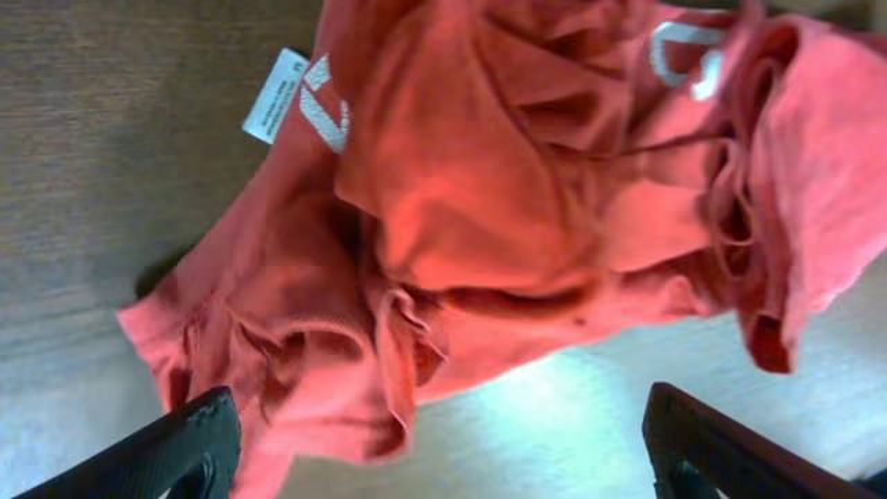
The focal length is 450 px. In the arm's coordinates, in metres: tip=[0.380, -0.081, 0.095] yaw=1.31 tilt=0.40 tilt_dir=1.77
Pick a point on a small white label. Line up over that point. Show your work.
Small white label: at (264, 122)
Spot straight below the gripper: (394, 330)
Gap right in the picture: about -0.031 m
Gap up in the picture: about 0.058 m
Picture right, in the arm's axes = (cos(yaw), sin(yaw)) = (cos(1.31), sin(1.31)) = (0.258, 0.966)
Picture up, in the arm's axes = (-sin(yaw), cos(yaw)) = (-0.966, 0.258)
Move = gap right * picture right + gap up * picture up = -0.031 * (0.258, 0.966) + 0.058 * (-0.966, 0.258) = (-0.064, -0.015) m
Target = tip + move = (0.380, -0.081) + (-0.064, -0.015) = (0.316, -0.096) m
Distance to move = sqrt((-0.064)^2 + (-0.015)^2) = 0.066 m
Lined up before moving (within 0.02 m)? 0.066 >= 0.02, so no
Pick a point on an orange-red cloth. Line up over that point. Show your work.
Orange-red cloth: at (604, 173)
Spot straight below the gripper: (394, 330)
Gap right in the picture: about 0.088 m
Gap up in the picture: about 0.040 m
Picture right, in the arm's axes = (cos(yaw), sin(yaw)) = (cos(1.31), sin(1.31)) = (0.258, 0.966)
Picture up, in the arm's axes = (-sin(yaw), cos(yaw)) = (-0.966, 0.258)
Move = gap right * picture right + gap up * picture up = 0.088 * (0.258, 0.966) + 0.040 * (-0.966, 0.258) = (-0.016, 0.095) m
Target = tip + move = (0.380, -0.081) + (-0.016, 0.095) = (0.364, 0.014) m
Distance to move = sqrt((-0.016)^2 + 0.095^2) = 0.096 m
Lined up before moving (within 0.02 m)? 0.096 >= 0.02, so no
